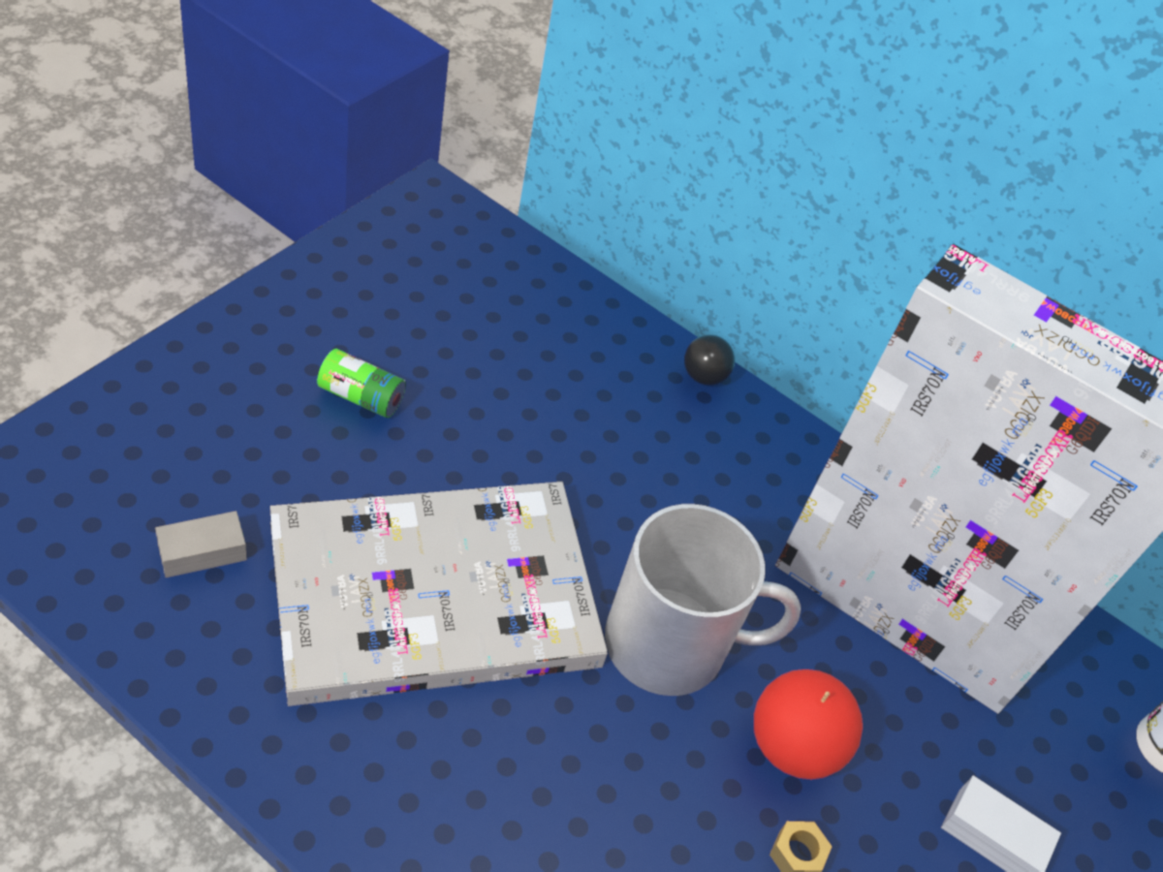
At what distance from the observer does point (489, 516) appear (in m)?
0.941

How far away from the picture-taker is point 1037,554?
0.819 meters

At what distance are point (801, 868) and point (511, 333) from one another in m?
0.498

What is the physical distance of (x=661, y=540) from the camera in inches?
35.09

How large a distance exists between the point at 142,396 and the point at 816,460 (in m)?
0.539

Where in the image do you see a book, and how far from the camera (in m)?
(430, 591), 0.893 m

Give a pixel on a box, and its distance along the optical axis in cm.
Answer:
(987,480), 80.7 cm

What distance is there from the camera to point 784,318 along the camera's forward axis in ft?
4.251

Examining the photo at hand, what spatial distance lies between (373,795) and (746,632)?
0.280m

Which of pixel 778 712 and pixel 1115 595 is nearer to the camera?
pixel 778 712

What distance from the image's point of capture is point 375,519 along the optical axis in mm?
923

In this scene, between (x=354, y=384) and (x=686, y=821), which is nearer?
(x=686, y=821)

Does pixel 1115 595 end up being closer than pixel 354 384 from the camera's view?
No

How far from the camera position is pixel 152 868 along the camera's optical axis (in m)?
1.668

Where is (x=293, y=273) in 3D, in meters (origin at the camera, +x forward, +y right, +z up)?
(1.092, -0.246, 0.139)

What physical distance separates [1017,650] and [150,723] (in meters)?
0.581

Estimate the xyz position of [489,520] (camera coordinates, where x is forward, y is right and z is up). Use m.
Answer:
(0.939, -0.067, -0.062)

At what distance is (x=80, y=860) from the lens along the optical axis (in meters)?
1.659

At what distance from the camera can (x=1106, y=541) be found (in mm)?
780
